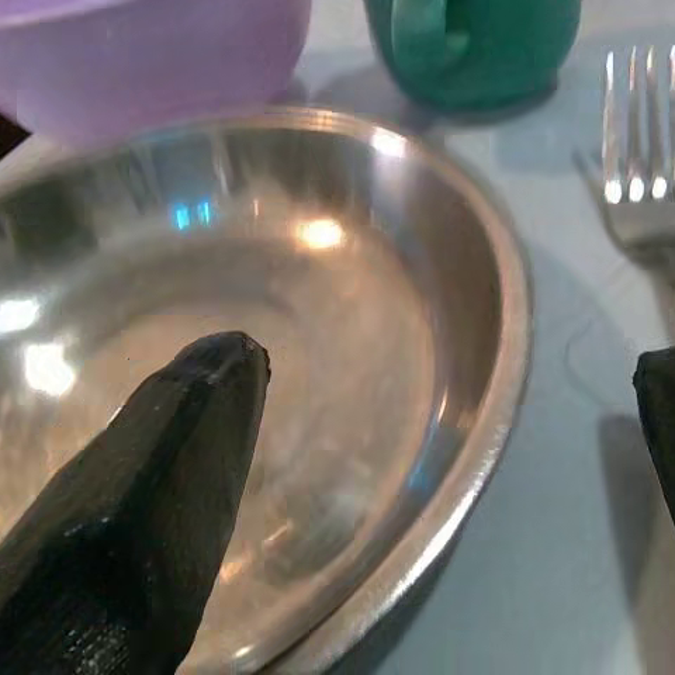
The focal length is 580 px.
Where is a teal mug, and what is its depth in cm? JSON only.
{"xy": [460, 55], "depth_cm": 17.8}
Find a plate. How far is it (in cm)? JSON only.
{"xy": [310, 231], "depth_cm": 15.9}
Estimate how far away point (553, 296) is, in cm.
13.9
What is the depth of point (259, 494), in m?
0.115
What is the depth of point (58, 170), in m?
0.162
